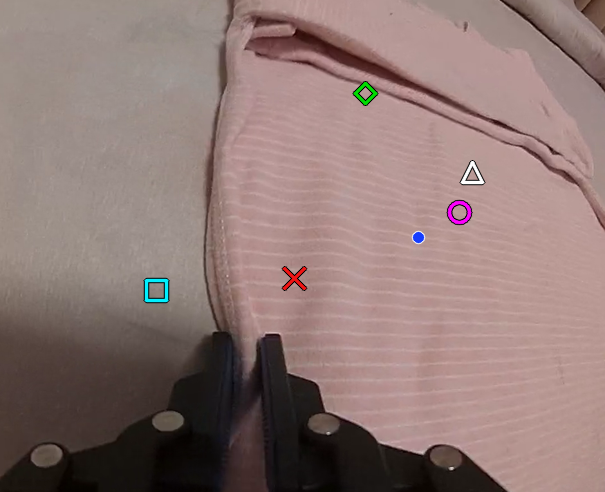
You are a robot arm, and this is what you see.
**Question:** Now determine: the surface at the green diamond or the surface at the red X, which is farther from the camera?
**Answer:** the surface at the green diamond

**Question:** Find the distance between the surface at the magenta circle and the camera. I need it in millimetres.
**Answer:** ~185 mm

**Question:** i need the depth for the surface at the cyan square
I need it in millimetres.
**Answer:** ~115 mm

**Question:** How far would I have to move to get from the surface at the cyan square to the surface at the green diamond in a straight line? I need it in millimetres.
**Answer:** ~152 mm

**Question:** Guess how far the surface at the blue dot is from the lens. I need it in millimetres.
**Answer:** ~164 mm

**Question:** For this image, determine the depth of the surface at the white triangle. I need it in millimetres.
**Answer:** ~209 mm

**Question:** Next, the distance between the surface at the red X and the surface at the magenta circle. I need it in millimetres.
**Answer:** ~101 mm

